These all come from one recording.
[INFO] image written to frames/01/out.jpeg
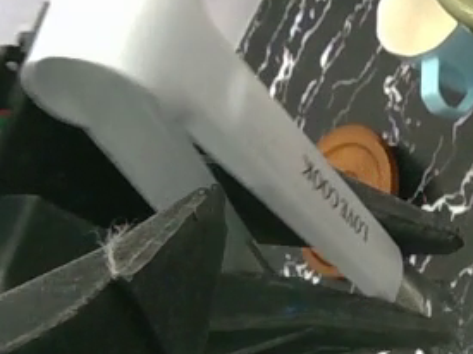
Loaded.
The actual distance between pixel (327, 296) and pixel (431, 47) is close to 0.356 meters.
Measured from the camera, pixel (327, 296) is 0.200 meters away.
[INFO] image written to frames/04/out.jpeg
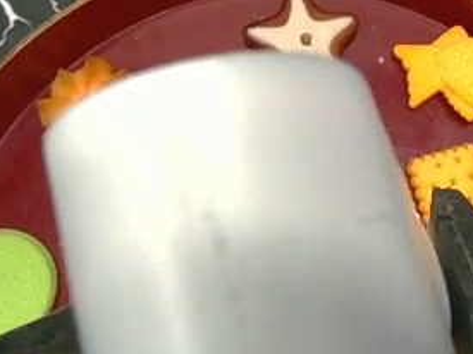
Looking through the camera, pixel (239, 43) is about 0.329 meters away.
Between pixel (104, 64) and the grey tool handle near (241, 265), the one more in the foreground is the grey tool handle near (241, 265).
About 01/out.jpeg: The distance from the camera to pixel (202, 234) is 0.132 meters.
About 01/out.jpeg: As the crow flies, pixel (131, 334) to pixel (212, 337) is 0.107 meters.
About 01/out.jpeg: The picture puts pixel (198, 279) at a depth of 0.131 meters.
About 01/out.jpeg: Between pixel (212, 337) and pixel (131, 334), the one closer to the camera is pixel (131, 334).
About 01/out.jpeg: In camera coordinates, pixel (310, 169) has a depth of 0.162 meters.
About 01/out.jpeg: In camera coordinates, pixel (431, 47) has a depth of 0.514 meters.
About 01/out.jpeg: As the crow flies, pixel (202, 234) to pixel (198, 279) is 0.007 meters.
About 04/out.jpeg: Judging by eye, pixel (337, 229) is 0.085 meters from the camera.
